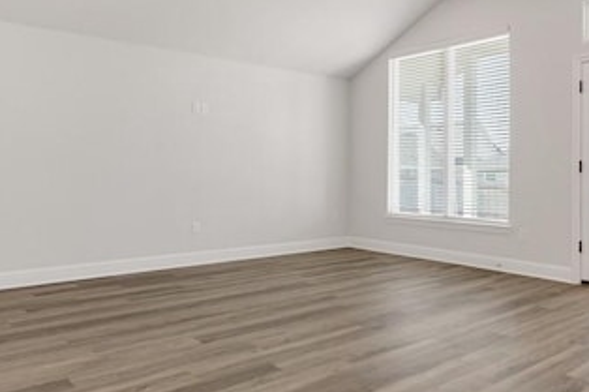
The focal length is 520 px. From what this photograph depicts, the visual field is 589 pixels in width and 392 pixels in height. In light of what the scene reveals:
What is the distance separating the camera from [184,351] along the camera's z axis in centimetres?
315

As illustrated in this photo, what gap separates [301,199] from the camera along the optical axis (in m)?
7.10

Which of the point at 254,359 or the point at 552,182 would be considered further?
the point at 552,182

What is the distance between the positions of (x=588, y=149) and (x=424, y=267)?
6.82 ft

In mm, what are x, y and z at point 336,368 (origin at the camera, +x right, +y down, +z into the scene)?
(234, 923, 2838)

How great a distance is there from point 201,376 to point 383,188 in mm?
4732

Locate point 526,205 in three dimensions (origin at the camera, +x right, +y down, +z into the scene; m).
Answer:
(2.42, 0.08, 5.30)

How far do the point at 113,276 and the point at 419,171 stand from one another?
3.85 meters

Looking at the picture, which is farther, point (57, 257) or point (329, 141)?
point (329, 141)

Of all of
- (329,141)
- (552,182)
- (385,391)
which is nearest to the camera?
(385,391)

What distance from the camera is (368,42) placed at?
659cm

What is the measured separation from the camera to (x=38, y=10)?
4.74 meters

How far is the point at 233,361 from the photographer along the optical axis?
2985 mm

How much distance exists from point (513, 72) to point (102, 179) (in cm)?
448

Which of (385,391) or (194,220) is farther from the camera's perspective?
(194,220)

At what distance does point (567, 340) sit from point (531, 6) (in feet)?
11.6

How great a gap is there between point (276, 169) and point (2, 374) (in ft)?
14.4

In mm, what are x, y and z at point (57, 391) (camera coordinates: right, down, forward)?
(-1150, 941, 2613)

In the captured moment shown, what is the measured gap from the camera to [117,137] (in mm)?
5501

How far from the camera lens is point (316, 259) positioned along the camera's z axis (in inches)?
254

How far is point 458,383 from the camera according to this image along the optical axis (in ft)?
8.61

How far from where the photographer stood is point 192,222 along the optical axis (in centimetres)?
608

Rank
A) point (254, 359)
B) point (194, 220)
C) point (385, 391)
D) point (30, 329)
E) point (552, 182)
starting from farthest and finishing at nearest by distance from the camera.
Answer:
1. point (194, 220)
2. point (552, 182)
3. point (30, 329)
4. point (254, 359)
5. point (385, 391)
